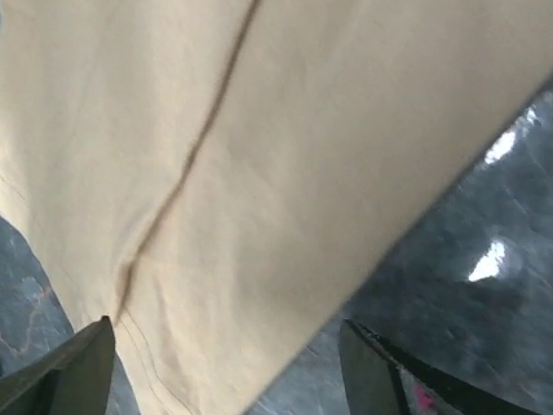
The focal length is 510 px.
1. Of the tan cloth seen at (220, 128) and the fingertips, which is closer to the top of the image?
the tan cloth seen at (220, 128)
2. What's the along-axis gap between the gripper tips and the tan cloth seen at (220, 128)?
63 mm
